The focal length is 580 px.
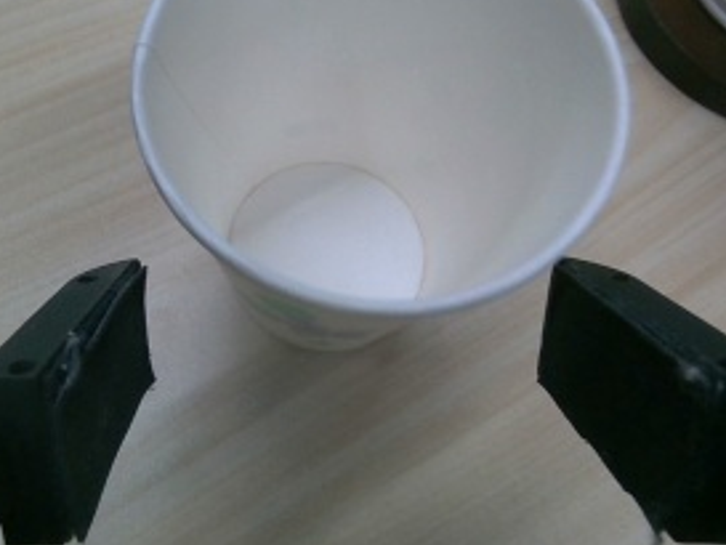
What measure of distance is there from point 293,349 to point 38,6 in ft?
0.44

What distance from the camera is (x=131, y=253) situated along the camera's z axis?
14.7cm

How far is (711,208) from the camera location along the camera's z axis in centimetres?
18.3

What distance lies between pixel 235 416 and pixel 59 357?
3.05 inches

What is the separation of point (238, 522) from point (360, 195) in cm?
9.1

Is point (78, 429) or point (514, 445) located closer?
point (78, 429)

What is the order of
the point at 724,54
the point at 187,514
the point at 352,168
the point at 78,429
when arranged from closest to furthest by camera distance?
the point at 78,429, the point at 187,514, the point at 352,168, the point at 724,54

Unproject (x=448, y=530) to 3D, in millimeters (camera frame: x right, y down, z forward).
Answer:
(19, 61, 141)

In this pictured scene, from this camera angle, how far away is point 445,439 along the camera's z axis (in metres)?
0.15

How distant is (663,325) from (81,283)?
8.2 cm

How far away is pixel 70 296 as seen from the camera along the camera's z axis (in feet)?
0.26

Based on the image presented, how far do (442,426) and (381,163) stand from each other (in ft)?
0.23

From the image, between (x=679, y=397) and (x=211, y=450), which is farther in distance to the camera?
(x=211, y=450)

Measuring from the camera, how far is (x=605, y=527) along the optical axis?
0.15 m

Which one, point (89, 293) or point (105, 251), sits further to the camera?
point (105, 251)

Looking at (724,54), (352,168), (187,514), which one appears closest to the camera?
(187,514)

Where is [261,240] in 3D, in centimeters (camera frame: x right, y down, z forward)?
(-2.8, -0.9, 15.5)

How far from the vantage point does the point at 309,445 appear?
0.461 feet

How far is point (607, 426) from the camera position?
8.8 cm

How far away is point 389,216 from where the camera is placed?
0.16 meters

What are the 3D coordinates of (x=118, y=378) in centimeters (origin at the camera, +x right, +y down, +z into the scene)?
(-3.6, 1.6, 8.0)

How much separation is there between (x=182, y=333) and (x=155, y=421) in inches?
0.88

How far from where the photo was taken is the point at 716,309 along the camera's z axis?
0.566ft
